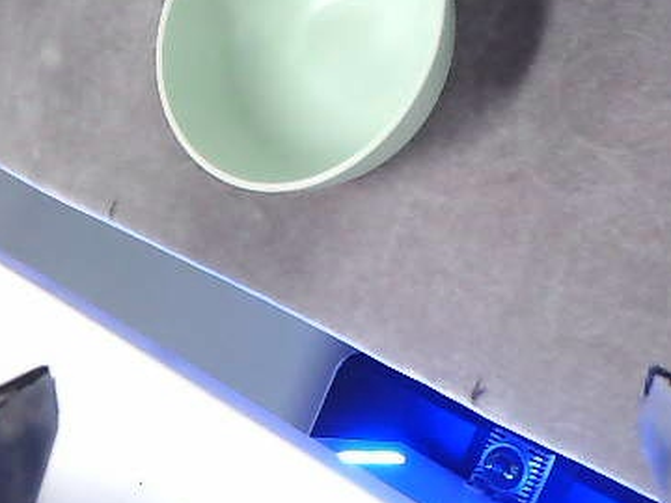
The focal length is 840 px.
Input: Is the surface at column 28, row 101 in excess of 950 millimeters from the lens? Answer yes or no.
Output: no
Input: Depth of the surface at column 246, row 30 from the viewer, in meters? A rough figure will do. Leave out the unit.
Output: 0.39
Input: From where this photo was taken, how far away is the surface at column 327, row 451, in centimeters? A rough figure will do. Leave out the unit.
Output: 38
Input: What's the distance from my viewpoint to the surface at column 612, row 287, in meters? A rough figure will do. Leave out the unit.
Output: 0.31
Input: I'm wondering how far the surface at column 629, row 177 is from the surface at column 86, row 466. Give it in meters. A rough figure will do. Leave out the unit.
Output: 0.30
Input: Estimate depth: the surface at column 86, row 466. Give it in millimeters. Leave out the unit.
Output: 432
